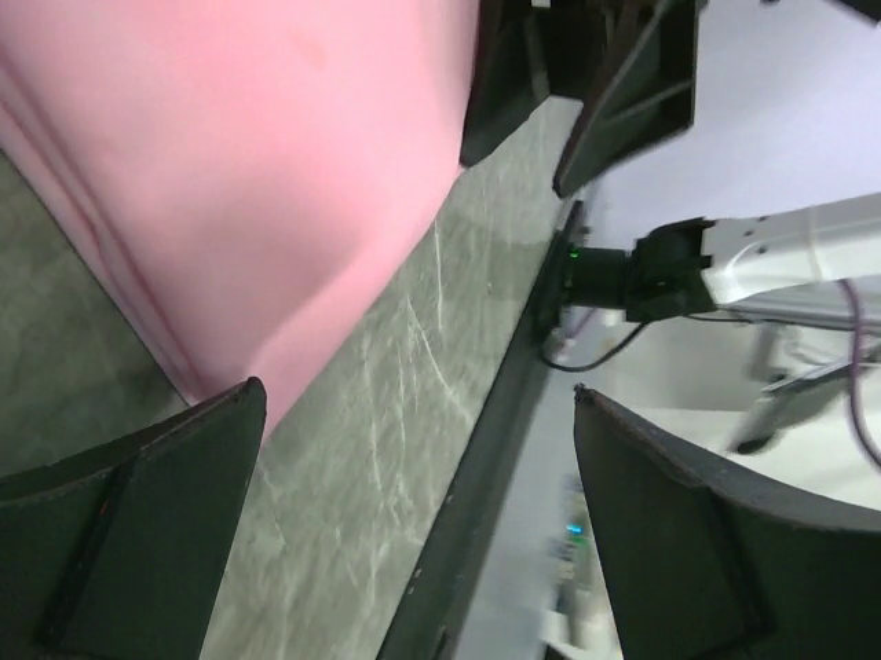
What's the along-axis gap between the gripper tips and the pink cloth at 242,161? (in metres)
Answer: 0.060 metres.
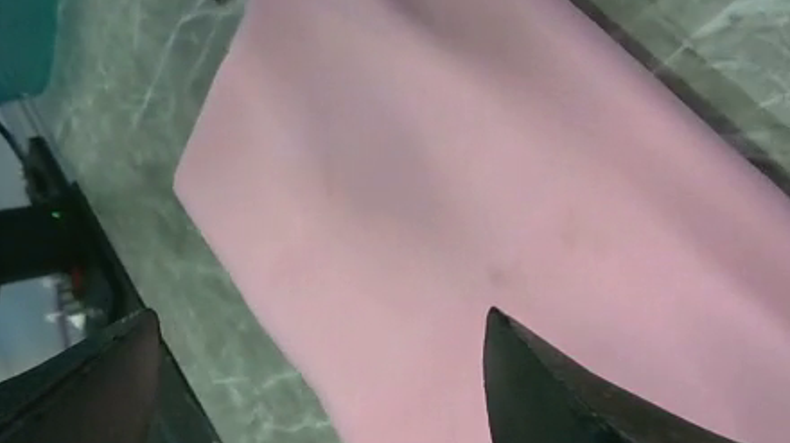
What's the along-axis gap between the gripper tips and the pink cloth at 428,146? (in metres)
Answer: 0.105 metres.
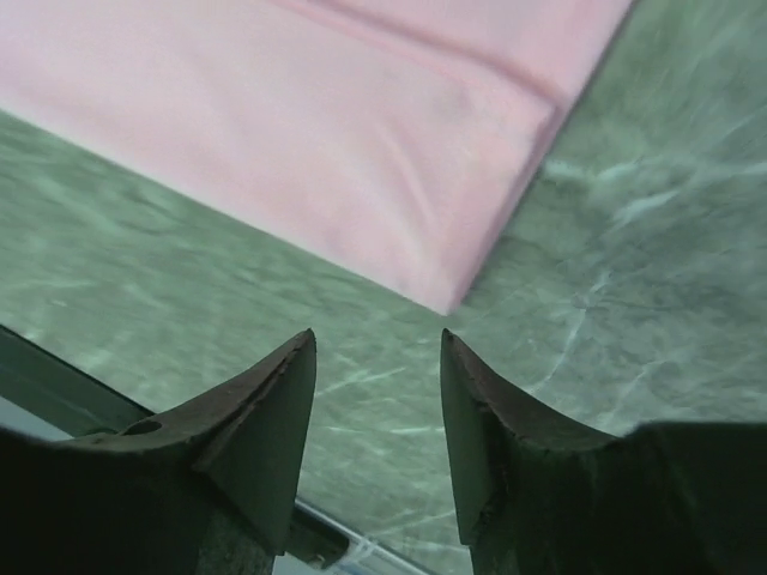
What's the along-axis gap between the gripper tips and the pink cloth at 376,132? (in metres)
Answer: 0.073 metres.
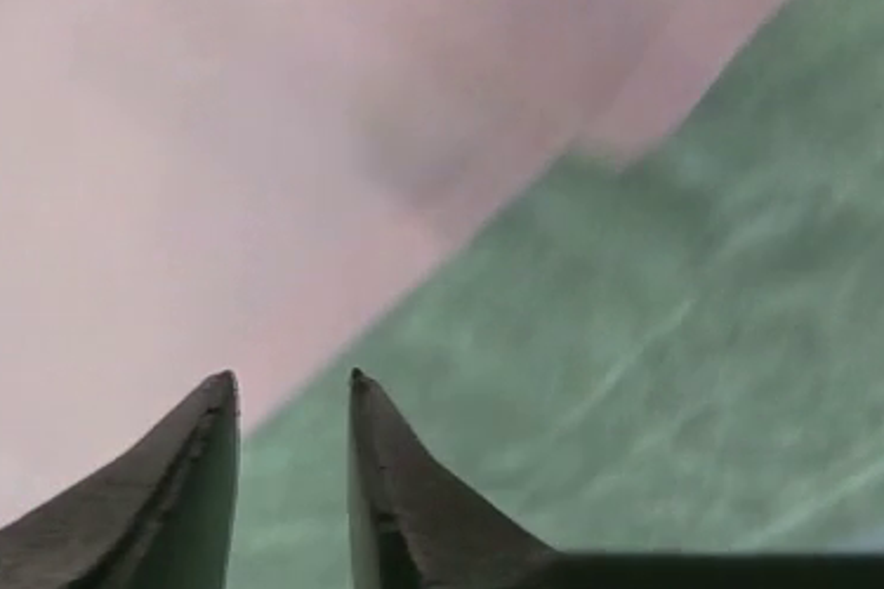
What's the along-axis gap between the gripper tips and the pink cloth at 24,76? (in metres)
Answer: 0.066 metres.
